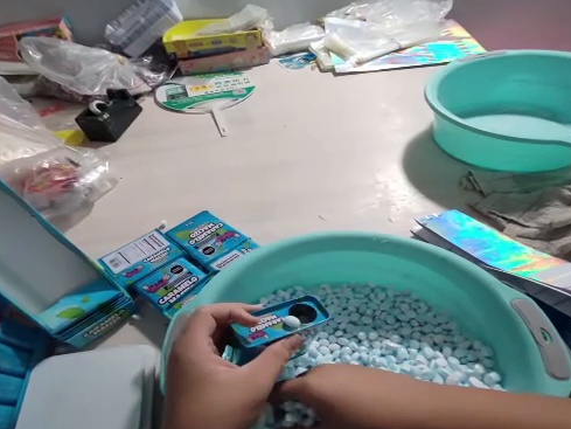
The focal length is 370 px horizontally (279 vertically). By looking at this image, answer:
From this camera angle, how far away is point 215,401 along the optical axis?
0.221 meters

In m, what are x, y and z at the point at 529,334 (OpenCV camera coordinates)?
(0.203, 0.132, 0.305)

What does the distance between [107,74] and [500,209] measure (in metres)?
0.839

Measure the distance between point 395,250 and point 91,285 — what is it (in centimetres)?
35.1

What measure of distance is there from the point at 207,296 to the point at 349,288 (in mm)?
182

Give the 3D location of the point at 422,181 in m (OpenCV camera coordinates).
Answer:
(0.216, -0.066, 0.603)

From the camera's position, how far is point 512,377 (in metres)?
0.309

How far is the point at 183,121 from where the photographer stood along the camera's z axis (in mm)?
798

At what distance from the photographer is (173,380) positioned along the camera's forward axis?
235 millimetres

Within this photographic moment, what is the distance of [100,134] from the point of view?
743 mm

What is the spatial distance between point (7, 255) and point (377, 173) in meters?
0.531

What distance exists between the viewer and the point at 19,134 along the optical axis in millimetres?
654

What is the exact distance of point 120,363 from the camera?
14.97 inches

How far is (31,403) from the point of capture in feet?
1.150

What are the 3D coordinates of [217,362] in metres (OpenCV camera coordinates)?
(-0.047, 0.136, 0.244)

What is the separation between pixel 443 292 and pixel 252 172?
0.414 meters

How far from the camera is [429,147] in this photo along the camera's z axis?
0.653m

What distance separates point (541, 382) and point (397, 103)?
68.6 centimetres
